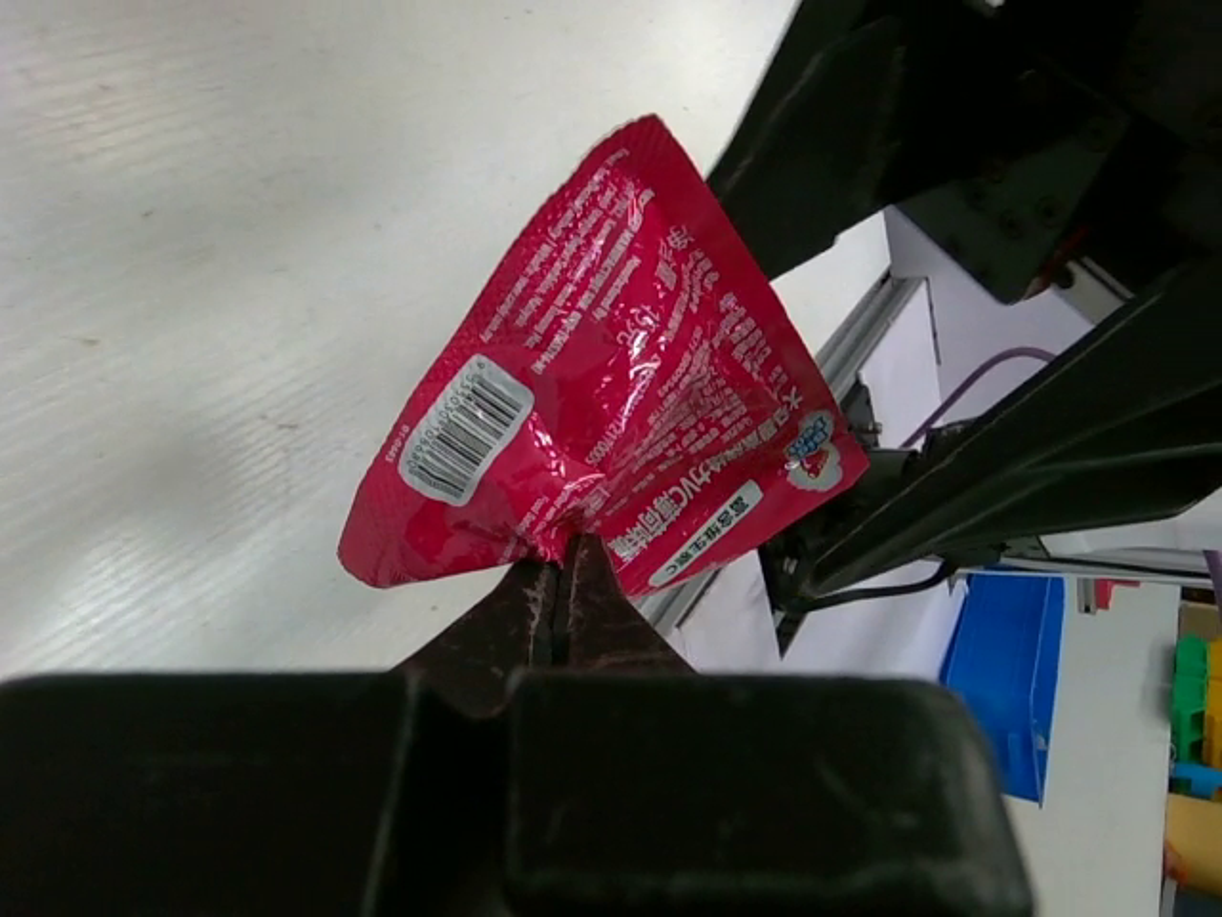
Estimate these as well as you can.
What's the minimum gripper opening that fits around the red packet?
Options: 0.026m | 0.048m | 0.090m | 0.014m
0.090m
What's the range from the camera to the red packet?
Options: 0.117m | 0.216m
0.117m
